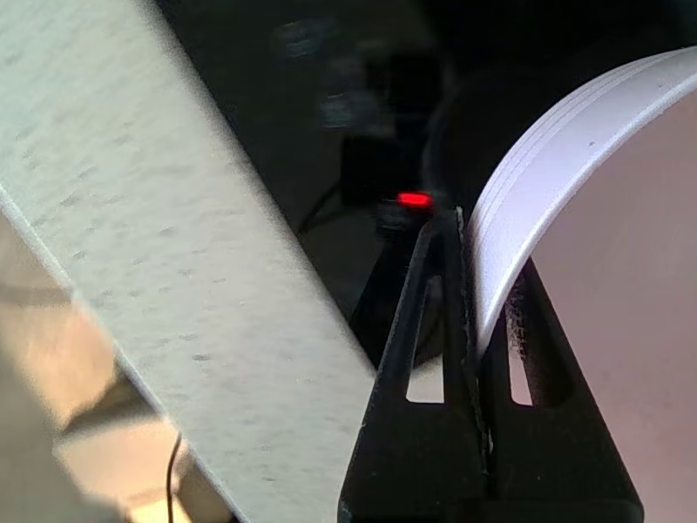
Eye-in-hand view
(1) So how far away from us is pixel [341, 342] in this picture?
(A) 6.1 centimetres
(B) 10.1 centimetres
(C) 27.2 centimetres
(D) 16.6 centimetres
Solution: (C) 27.2 centimetres
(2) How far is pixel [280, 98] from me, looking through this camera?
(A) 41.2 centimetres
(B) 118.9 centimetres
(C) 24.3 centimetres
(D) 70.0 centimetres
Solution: (C) 24.3 centimetres
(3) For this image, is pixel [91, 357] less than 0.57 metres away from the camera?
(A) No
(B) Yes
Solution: (A) No
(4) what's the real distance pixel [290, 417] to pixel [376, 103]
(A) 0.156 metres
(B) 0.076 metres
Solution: (A) 0.156 metres
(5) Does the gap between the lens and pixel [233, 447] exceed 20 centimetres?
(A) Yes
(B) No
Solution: (A) Yes
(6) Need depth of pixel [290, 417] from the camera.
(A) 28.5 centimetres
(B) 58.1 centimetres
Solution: (A) 28.5 centimetres
